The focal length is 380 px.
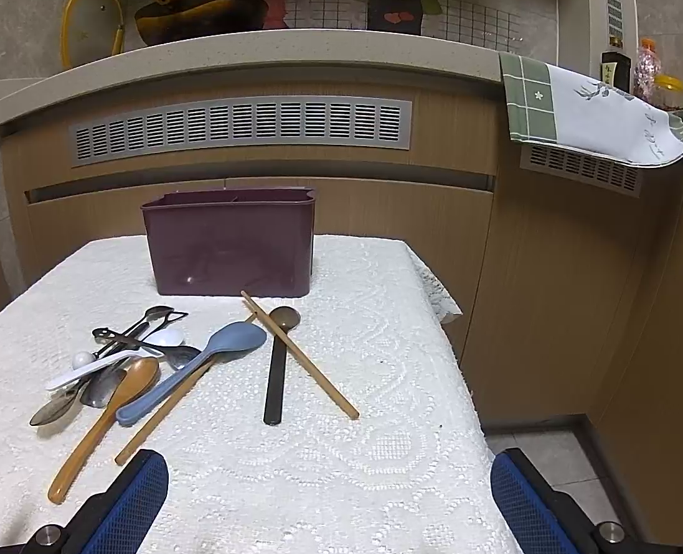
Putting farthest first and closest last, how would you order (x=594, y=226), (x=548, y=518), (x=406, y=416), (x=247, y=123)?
(x=594, y=226) → (x=247, y=123) → (x=406, y=416) → (x=548, y=518)

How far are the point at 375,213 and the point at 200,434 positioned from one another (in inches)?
18.56

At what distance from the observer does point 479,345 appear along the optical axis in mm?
725

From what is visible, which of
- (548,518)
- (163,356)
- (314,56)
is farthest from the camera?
(314,56)

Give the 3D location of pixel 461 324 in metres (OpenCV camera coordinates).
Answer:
(0.228, 0.086, 0.703)

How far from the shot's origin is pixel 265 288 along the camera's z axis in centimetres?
40.8

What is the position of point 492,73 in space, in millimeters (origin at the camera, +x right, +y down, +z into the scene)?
(232, -326, 505)

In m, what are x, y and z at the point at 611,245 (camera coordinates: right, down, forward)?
(0.537, -0.086, 0.632)

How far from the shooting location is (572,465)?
790 mm

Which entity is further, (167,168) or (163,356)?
(167,168)

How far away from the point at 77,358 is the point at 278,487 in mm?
211

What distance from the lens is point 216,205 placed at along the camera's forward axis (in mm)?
368

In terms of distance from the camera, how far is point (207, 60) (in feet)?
1.621

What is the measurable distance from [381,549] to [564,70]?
2.254 ft

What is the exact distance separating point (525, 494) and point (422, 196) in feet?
1.867

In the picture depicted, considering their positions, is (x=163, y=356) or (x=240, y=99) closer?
(x=163, y=356)

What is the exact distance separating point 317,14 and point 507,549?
1.237m

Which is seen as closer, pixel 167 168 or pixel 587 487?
pixel 167 168

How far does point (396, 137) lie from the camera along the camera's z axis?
0.573 metres

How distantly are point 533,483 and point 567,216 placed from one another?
67.1 centimetres

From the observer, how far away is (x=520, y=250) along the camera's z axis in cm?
64.3

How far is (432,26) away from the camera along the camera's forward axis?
37.83 inches

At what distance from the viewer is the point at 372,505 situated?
0.183m
